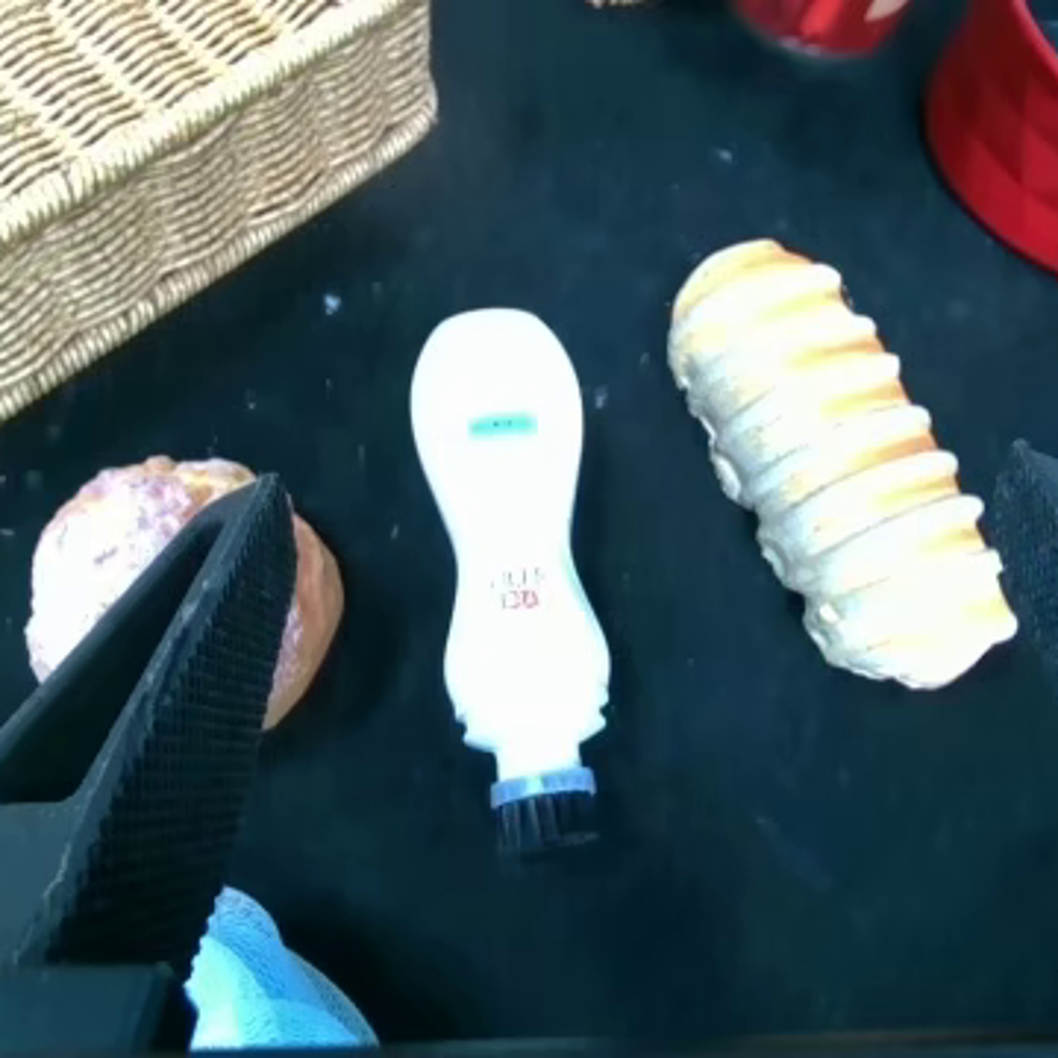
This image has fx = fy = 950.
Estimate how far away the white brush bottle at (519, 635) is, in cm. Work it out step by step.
Real span ≈ 14.8 cm
Edges: (485, 309), (542, 847)
Apparent span = √((542 − 485)² + (847 − 309)²) = 541 px
Depth = focal length × real span ÷ apparent span = 950 × 14.8 ÷ 541 = 26.0 cm
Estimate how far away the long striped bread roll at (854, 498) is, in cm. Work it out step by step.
Real span ≈ 14.4 cm
Edges: (712, 255), (957, 674)
Apparent span = √((957 − 712)² + (674 − 255)²) = 485 px
Depth = focal length × real span ÷ apparent span = 950 × 14.4 ÷ 485 = 28.2 cm
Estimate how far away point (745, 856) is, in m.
0.257
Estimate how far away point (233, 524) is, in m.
0.107
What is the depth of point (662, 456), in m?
0.300
